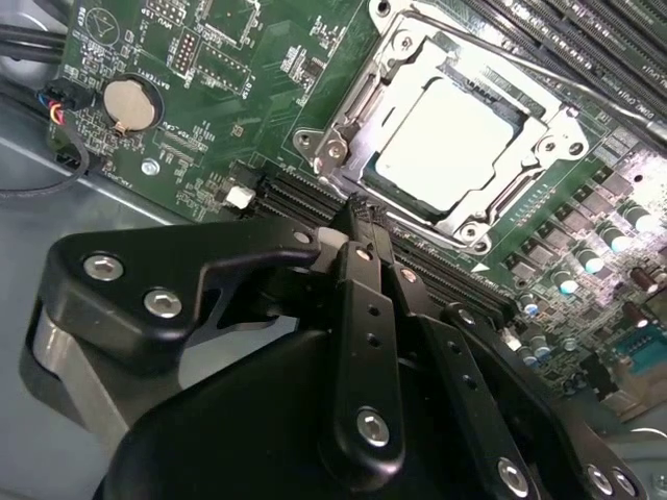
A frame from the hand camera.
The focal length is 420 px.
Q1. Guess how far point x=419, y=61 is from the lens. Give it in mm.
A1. It's roughly 145 mm from the lens.

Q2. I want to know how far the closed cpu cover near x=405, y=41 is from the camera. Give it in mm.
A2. 142 mm from the camera.

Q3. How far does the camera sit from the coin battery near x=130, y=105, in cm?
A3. Close to 16.0 cm.

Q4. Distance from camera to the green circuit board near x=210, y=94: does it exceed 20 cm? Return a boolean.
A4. false

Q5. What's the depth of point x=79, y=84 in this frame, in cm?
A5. Estimated at 16.3 cm.

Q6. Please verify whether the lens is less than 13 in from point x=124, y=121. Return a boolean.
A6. true

